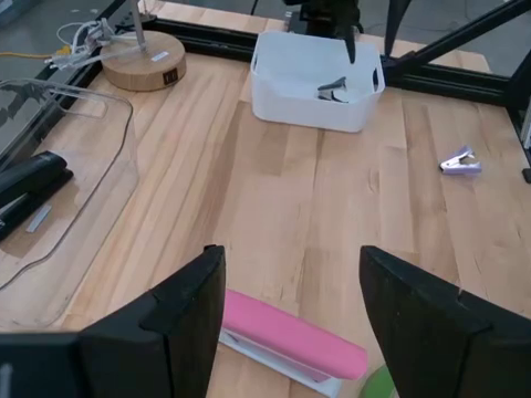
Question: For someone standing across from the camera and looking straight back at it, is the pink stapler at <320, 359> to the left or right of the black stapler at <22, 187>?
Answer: Left.

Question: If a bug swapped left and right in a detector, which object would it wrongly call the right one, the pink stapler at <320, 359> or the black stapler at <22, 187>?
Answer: The black stapler.

